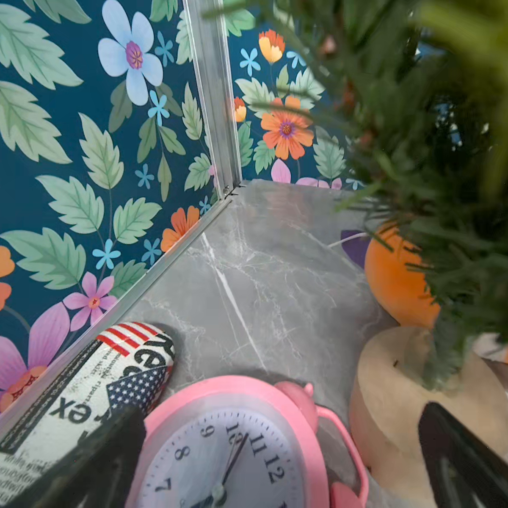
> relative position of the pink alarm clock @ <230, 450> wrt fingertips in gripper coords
29 millimeters to the left, 63 millimeters down, 27 millimeters forward
